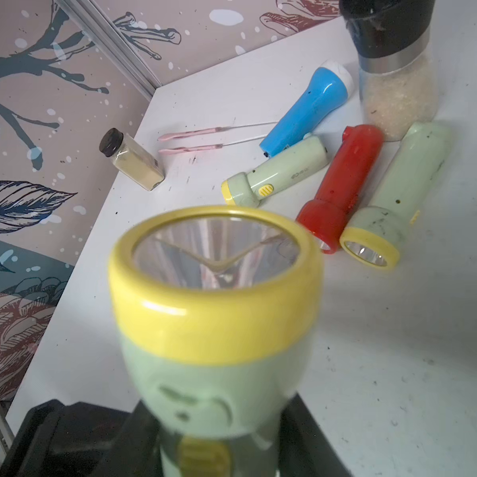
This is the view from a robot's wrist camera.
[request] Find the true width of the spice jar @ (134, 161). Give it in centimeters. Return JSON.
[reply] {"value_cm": 5.0}
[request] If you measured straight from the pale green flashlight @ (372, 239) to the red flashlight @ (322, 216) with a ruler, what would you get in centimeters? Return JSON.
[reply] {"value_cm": 4.7}
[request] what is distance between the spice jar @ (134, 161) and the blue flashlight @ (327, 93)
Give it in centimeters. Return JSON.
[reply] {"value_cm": 29.6}
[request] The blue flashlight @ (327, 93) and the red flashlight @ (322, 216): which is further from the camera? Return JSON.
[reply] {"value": "blue flashlight"}
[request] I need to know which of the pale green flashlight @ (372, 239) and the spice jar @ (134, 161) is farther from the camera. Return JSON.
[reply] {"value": "spice jar"}
